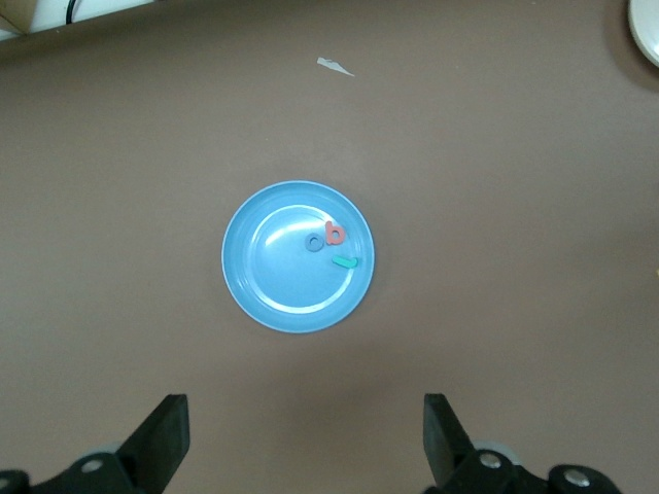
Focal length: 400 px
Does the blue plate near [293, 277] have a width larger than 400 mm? no
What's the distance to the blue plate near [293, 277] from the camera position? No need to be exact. 54 cm
